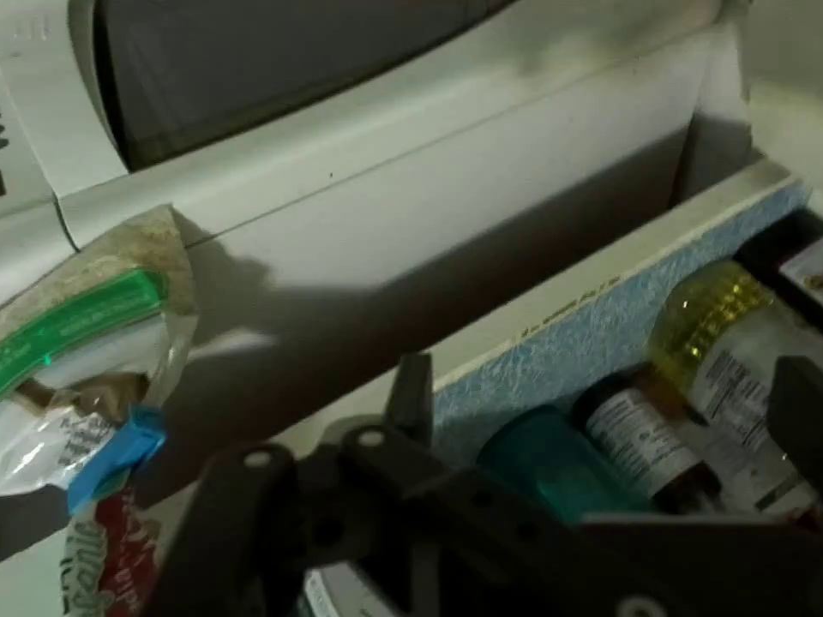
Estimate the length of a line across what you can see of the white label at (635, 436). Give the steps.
True span: about 6.3 cm
Edge pixels: (603, 401), (673, 479)
Apparent span = sqrt((673 - 603)^2 + (479 - 401)^2) = 105 px
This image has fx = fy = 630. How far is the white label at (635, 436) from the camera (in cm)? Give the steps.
Distance = focal length * true span / apparent span = 630 * 6.3 / 105 = 37.8 cm
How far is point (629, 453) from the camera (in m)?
0.395
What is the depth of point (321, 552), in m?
0.114
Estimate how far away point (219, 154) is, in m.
0.282
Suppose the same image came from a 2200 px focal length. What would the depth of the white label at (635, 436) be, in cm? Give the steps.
Distance = focal length * true span / apparent span = 2200 * 6.3 / 105 = 132.0 cm
